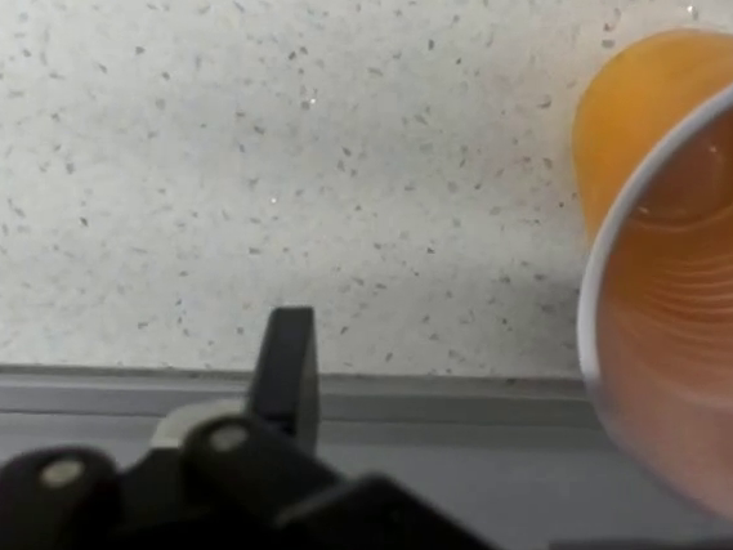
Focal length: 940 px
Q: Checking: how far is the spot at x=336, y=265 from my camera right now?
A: 286 millimeters
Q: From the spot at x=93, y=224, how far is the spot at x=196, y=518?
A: 190 millimeters
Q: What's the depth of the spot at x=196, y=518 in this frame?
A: 110 millimeters
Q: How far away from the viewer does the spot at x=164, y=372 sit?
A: 301 millimeters
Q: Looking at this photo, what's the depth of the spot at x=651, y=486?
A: 311 millimeters
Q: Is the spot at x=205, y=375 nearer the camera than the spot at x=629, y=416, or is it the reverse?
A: The spot at x=629, y=416
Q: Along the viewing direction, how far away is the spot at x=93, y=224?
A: 284 millimeters
